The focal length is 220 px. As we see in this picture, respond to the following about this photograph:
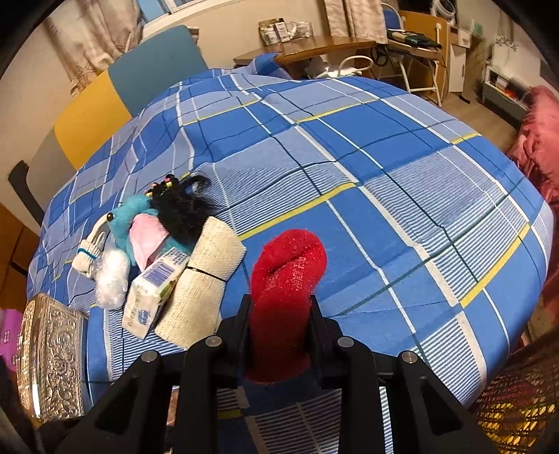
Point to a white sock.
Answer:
(89, 250)

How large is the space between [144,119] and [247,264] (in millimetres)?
574

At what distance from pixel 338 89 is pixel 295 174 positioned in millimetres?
269

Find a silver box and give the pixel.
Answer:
(52, 356)

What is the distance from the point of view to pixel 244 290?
7.03 inches

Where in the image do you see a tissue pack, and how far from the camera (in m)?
(155, 286), 0.120 m

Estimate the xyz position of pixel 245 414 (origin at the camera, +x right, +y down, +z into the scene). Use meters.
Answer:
(-0.024, 0.127, 0.122)

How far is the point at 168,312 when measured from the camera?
13.7cm

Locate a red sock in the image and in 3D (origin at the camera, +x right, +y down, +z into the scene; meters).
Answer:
[287, 279], at (0.004, 0.017, 0.105)

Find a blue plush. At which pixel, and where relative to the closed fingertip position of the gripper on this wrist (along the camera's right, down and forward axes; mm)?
[126, 218], offset (-182, -67, 80)

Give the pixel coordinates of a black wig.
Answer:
(182, 210)

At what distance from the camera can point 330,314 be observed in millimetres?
148

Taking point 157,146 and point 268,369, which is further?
point 157,146

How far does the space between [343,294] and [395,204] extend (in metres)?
0.102

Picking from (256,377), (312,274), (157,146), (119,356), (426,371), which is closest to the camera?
(426,371)

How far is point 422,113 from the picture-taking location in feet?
0.802

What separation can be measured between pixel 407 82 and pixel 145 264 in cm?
165.5

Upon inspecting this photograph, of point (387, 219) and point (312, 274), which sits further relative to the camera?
point (387, 219)

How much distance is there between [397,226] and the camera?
0.550ft

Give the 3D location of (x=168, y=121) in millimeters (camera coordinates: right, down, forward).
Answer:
(-246, -278, 381)

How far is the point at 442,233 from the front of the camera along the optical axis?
0.150 m

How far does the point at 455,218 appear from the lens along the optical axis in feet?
0.498

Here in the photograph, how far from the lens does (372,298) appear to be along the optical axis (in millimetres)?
145
